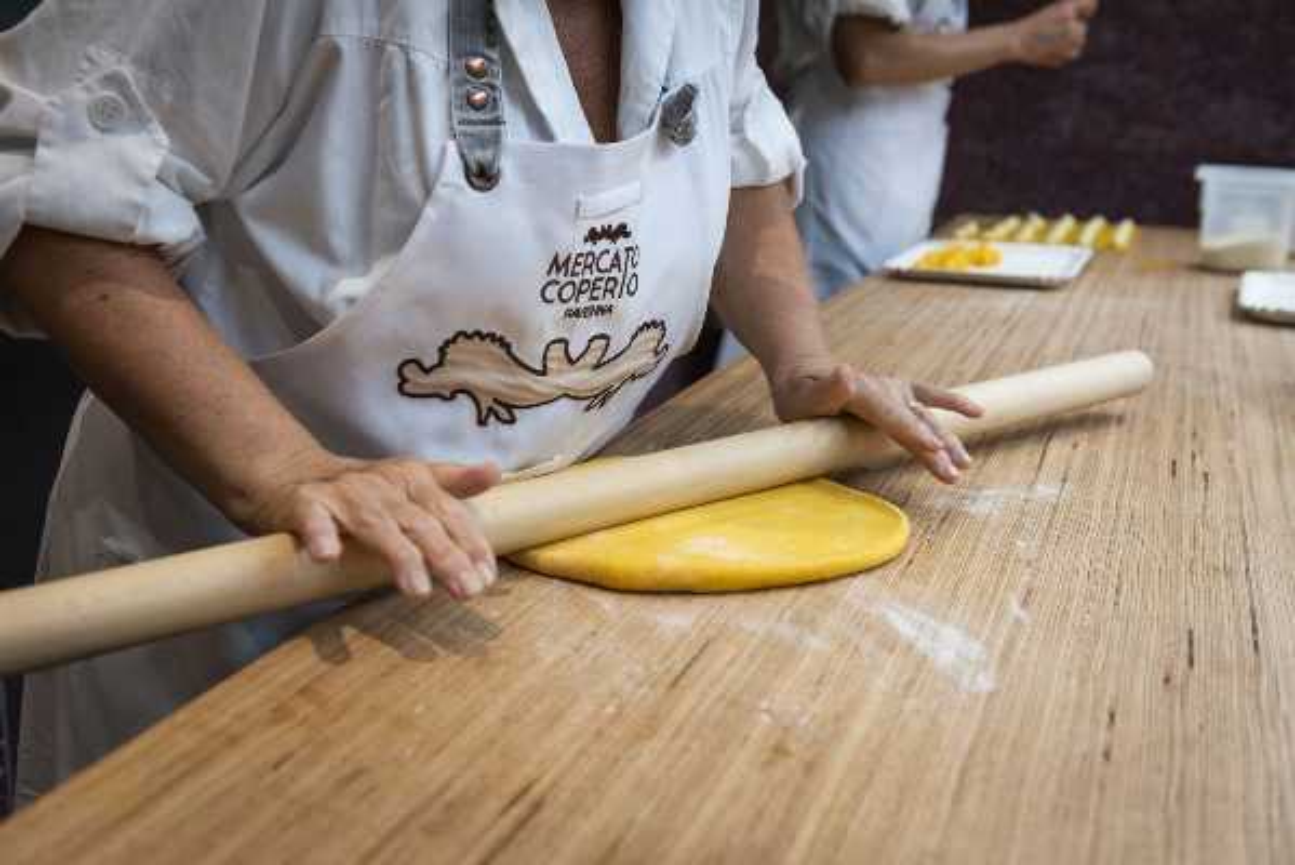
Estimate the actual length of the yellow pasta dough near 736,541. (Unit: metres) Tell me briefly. 0.27 m end to end.
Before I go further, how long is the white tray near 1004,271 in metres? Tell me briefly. About 0.28 m.
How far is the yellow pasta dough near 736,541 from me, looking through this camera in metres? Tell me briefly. Approximately 1.40 m.
